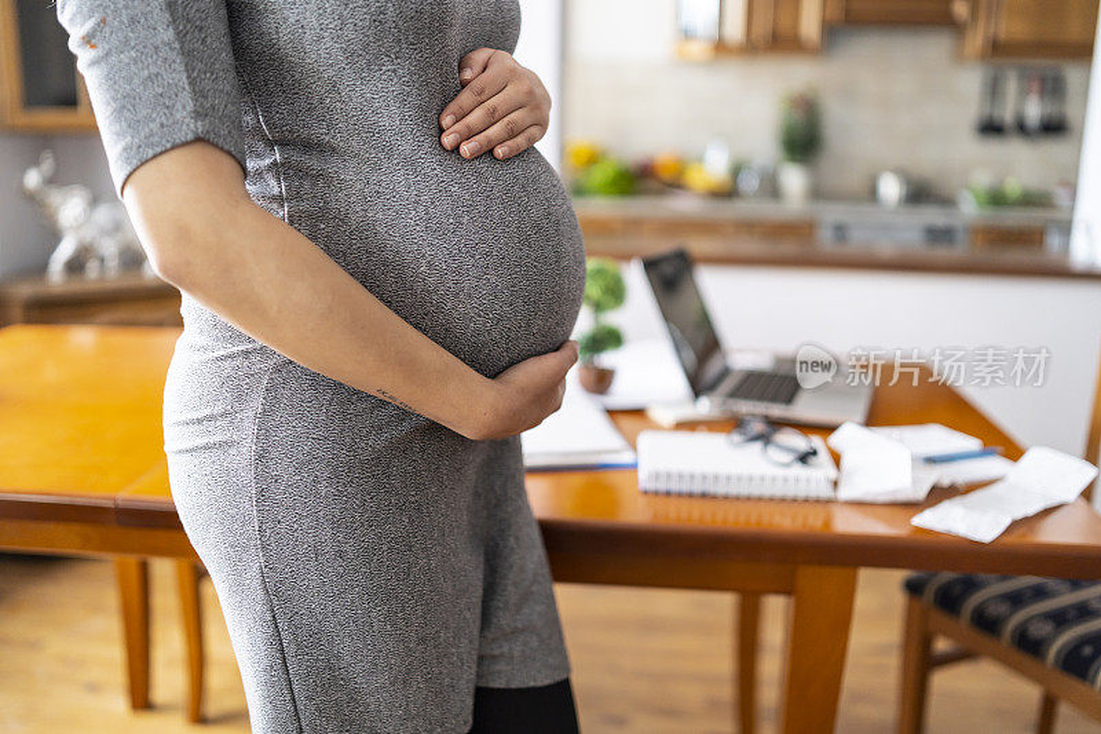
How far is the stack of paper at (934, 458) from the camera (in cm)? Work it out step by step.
Endpoints: (873, 428), (1002, 476)
Physical size ≈ 19.0 cm
Size in the image = √((1002 - 873)² + (476 - 428)²) = 138 px
Focal length ≈ 950 px
Depth = focal length · physical size / size in the image = 950 · 19.0 / 138 = 130.8 cm
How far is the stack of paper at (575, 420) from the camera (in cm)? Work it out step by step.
Endpoints: (521, 448), (633, 448)
Physical size ≈ 15.6 cm
Size in the image = 633 - 521 = 112 px
Depth = focal length · physical size / size in the image = 950 · 15.6 / 112 = 132.3 cm
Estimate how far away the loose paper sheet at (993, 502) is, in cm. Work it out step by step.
Endpoints: (911, 522), (1097, 470)
Physical size ≈ 23.6 cm
Size in the image = √((1097 - 911)² + (522 - 470)²) = 193 px
Depth = focal length · physical size / size in the image = 950 · 23.6 / 193 = 116.2 cm
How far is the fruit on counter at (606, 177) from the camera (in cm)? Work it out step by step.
Endpoints: (577, 181), (635, 180)
Physical size ≈ 30.8 cm
Size in the image = √((635 - 577)² + (181 - 180)²) = 58 px
Depth = focal length · physical size / size in the image = 950 · 30.8 / 58 = 504.5 cm
